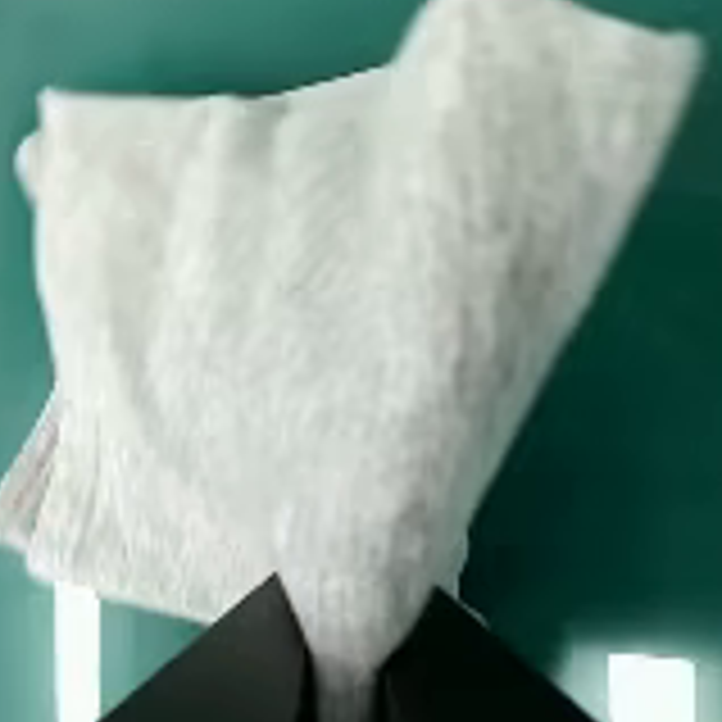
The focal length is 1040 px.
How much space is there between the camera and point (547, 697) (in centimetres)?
11.7

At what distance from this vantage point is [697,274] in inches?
9.57

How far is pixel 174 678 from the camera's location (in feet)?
0.38

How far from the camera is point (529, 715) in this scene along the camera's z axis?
111 mm

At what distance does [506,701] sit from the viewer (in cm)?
11.4
